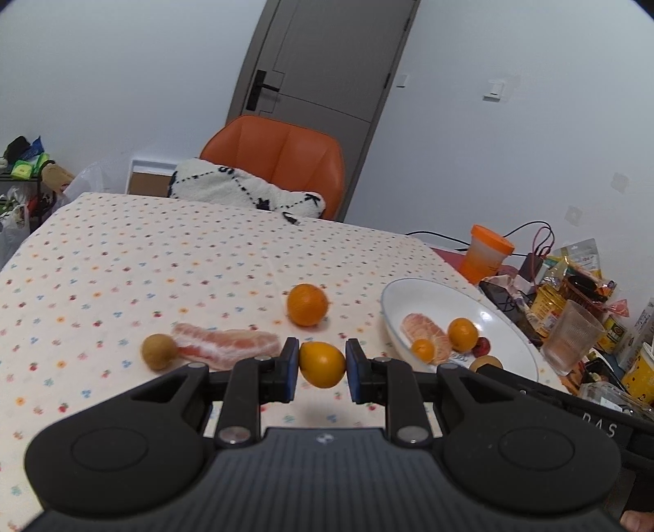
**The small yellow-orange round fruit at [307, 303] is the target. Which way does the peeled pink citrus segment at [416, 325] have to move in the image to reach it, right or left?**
left

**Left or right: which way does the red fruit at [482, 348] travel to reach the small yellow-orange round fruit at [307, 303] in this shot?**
left

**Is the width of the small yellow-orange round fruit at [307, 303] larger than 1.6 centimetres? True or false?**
true

